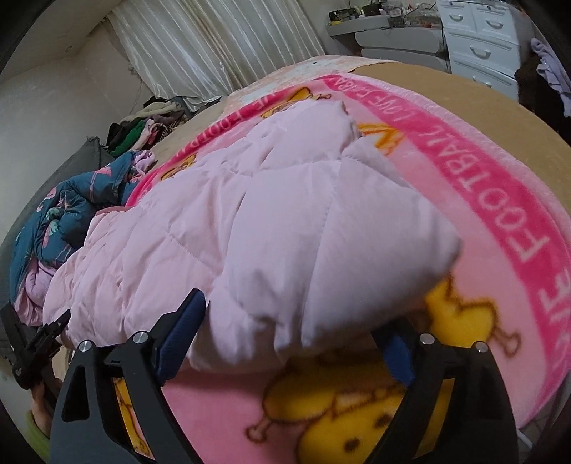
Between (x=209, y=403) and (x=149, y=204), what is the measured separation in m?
0.213

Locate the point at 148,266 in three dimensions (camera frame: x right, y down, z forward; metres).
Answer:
(-0.106, 0.025, 0.146)

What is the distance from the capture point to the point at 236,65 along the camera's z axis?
1977mm

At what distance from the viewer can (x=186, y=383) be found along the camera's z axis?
16.9 centimetres

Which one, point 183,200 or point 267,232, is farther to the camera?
point 183,200

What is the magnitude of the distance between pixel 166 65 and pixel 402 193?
3.058 metres

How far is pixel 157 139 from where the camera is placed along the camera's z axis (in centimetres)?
175.5

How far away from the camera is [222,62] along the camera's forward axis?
189.9 centimetres

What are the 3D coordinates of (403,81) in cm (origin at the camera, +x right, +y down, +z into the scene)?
(30.2, -38.7, 39.2)

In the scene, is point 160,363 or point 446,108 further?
point 446,108

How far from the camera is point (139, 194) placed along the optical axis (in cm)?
70.2

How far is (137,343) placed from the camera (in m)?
0.062

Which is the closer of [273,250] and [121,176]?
[273,250]

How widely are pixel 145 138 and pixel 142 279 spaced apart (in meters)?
2.159

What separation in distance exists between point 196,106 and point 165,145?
4.621 feet

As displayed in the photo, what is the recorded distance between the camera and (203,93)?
2.220 m

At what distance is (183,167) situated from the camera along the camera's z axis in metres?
0.628

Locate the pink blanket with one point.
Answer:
(535, 250)
